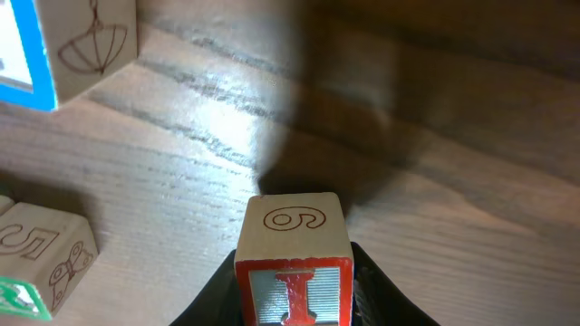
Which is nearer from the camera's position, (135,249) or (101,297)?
(135,249)

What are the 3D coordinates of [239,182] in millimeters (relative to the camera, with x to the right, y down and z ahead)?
(-16, 7, 102)

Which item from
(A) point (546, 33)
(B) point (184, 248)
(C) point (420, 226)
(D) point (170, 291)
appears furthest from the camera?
(D) point (170, 291)

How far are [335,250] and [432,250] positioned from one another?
59 mm

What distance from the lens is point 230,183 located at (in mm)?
103

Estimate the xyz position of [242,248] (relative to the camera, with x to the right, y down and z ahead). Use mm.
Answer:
(-12, 23, 78)

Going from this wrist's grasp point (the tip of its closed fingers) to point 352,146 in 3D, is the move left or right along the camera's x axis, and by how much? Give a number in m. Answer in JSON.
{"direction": "right", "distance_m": 0.020}

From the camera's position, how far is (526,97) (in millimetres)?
75

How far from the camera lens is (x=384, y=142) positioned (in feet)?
0.285

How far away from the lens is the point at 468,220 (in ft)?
0.335

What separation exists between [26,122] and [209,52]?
70mm

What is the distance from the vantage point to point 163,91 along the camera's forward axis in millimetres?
84

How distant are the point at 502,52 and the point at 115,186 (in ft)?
0.418

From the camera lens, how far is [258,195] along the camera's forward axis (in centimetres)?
10.5

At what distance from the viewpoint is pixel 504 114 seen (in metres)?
0.078

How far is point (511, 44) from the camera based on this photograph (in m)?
0.068

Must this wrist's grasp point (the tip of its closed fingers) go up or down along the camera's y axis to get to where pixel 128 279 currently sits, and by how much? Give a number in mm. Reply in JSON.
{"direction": "down", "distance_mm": 26}

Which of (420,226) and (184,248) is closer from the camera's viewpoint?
(420,226)

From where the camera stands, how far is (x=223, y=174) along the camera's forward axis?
101 millimetres

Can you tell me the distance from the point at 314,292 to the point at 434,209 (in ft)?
0.172

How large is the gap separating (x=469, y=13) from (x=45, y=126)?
0.126 m

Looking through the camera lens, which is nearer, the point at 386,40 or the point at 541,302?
the point at 386,40

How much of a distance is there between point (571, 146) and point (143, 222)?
14.7 centimetres

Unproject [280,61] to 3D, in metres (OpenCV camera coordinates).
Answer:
(-0.002, -0.026, 0.076)

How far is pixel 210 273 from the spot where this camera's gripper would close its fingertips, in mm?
59

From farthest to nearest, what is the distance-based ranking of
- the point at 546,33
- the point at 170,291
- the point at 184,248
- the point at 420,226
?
the point at 170,291, the point at 184,248, the point at 420,226, the point at 546,33

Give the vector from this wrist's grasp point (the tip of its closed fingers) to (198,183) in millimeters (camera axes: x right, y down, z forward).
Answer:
(-31, -27, 10)
